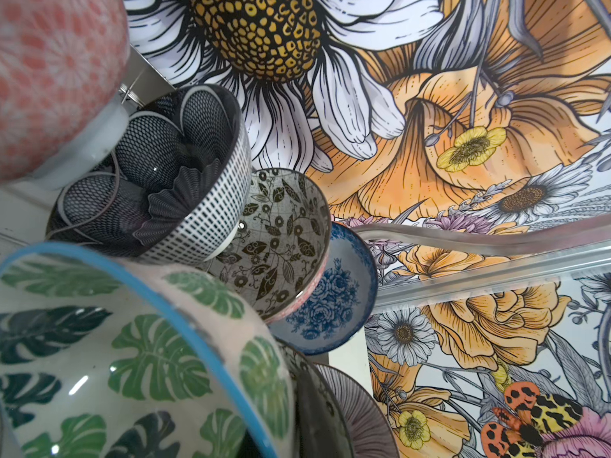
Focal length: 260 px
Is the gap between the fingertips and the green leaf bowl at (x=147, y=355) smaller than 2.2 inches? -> No.
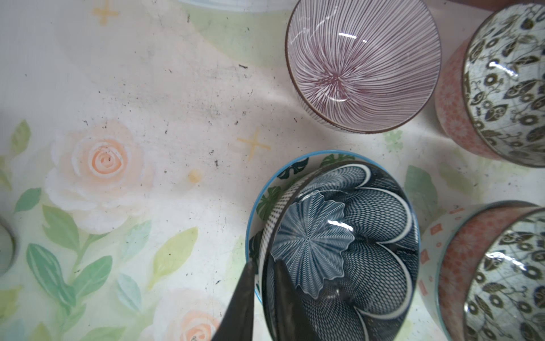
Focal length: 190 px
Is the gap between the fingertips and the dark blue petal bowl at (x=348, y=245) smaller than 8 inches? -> Yes.
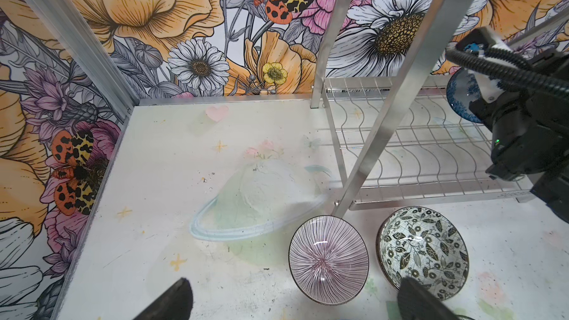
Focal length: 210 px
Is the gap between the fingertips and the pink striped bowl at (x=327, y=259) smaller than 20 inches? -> Yes.
